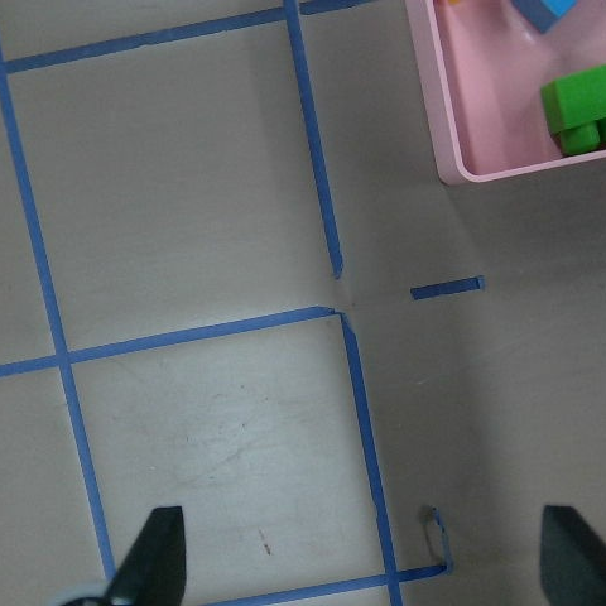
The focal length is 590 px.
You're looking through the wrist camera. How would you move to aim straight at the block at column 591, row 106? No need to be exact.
The move is 19 centimeters right and 17 centimeters up.

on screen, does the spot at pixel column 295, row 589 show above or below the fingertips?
The spot at pixel column 295, row 589 appears below the fingertips in the picture.

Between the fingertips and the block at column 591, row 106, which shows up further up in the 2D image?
In the 2D image, the block at column 591, row 106 appears further up.

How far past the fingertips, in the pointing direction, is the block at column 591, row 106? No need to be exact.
30 centimeters along the approach axis.

